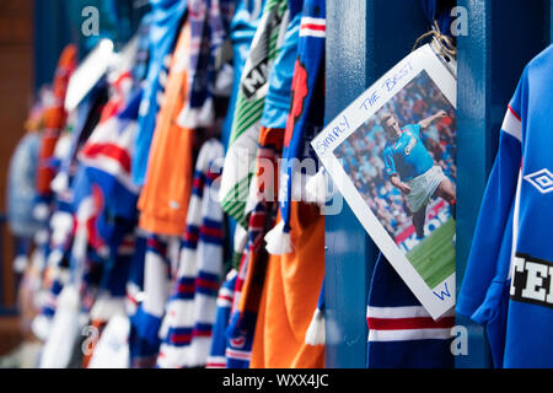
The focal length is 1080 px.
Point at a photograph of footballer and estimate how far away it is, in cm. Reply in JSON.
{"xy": [402, 170], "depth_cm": 134.2}
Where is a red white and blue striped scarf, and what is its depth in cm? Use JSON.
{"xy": [197, 272], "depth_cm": 192.8}
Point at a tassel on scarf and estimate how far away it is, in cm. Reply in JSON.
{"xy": [278, 241], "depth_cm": 151.3}
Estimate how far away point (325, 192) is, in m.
1.492
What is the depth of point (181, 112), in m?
1.973
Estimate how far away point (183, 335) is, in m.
1.949
